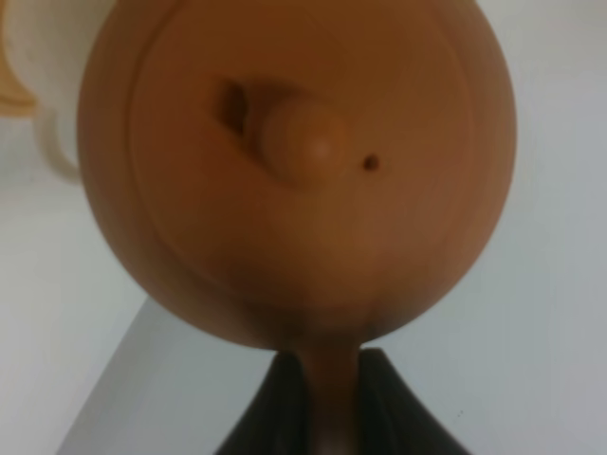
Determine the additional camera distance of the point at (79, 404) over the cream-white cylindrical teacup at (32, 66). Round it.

The point at (79, 404) sits 25 cm further back.

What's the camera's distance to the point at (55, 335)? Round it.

It's roughly 32 cm from the lens.

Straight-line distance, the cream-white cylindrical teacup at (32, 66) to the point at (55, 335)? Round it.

The distance is about 20 cm.

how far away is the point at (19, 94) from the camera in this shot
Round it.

Its depth is about 18 cm.

